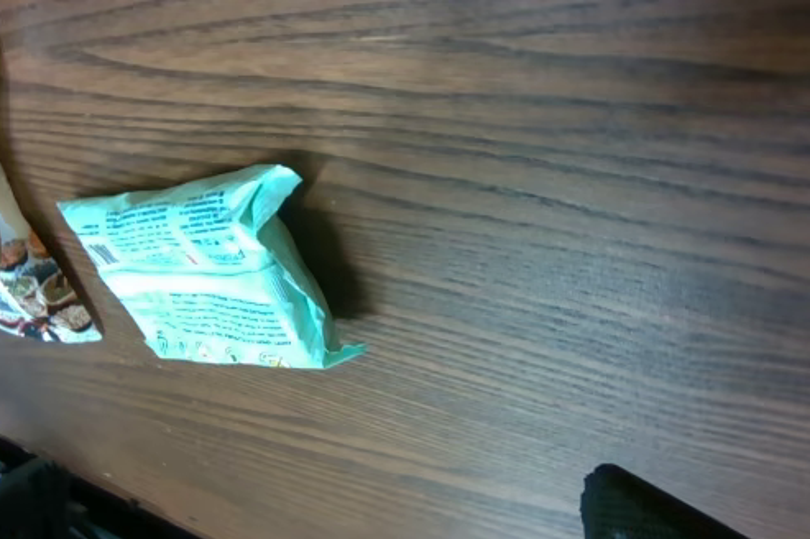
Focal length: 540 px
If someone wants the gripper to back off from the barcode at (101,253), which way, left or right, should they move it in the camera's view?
Right.
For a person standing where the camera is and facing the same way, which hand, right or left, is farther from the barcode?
Right.
